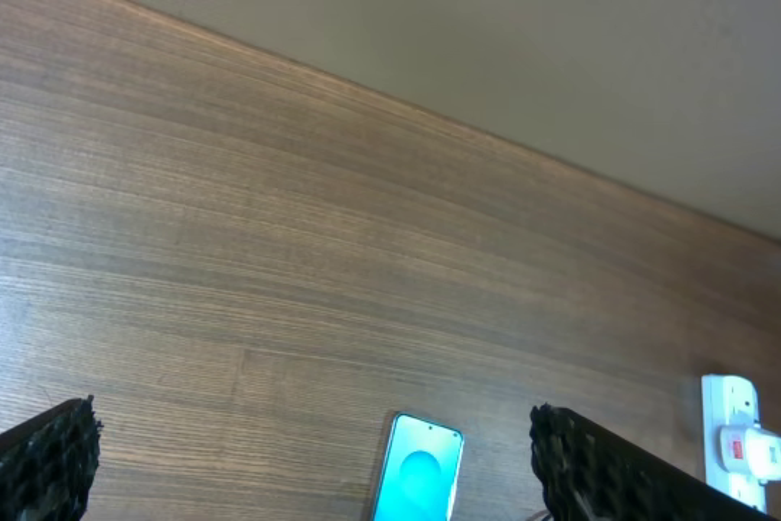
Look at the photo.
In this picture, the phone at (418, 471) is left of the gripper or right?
right
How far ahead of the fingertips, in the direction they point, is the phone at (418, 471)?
214 mm ahead.
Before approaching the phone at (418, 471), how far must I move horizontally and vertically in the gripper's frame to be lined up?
You'd move 81 mm right and 270 mm down.
